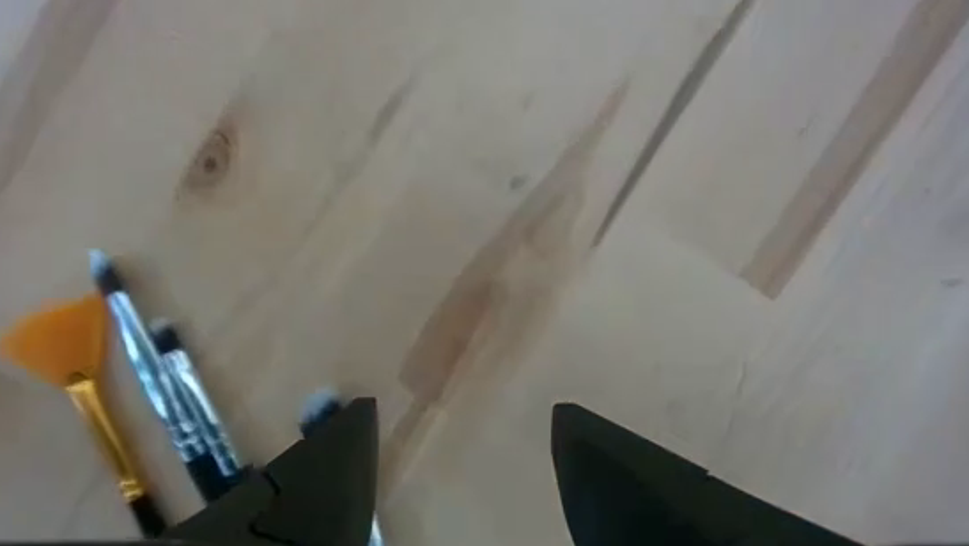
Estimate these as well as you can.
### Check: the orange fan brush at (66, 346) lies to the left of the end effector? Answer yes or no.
Yes.

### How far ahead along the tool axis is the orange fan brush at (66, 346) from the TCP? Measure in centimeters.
2.5 centimetres.

